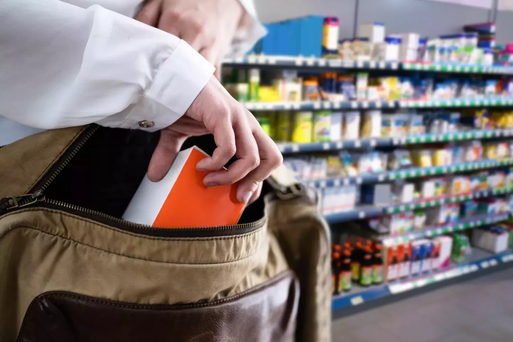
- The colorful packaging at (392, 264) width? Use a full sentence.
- A grasp on the colorful packaging at (392, 264) requires a jaw opening of about 0.07 metres.
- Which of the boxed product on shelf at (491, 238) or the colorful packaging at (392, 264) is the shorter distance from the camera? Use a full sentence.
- From the camera's viewpoint, the closer of the boxed product on shelf at (491, 238) and the colorful packaging at (392, 264) is the colorful packaging.
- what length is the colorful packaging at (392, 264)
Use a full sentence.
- The length of the colorful packaging at (392, 264) is about 0.19 metres.
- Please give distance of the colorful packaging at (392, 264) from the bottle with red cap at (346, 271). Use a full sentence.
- In the real scene, the colorful packaging at (392, 264) and the bottle with red cap at (346, 271) are separated by 0.36 metres, point to point.
